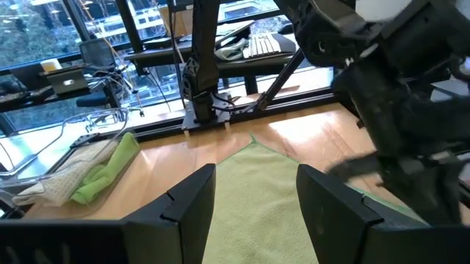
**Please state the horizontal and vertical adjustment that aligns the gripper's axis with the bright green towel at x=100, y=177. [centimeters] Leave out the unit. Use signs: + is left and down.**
27.6, 17.8

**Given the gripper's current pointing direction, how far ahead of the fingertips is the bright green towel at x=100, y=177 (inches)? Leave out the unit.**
12.0

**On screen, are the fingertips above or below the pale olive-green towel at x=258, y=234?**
above

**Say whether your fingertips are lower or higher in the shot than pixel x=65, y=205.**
higher

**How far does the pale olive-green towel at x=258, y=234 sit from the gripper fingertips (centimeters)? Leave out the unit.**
24.8

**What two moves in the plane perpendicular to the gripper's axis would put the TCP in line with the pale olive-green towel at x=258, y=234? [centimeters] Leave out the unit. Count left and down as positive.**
-1.9, 18.6

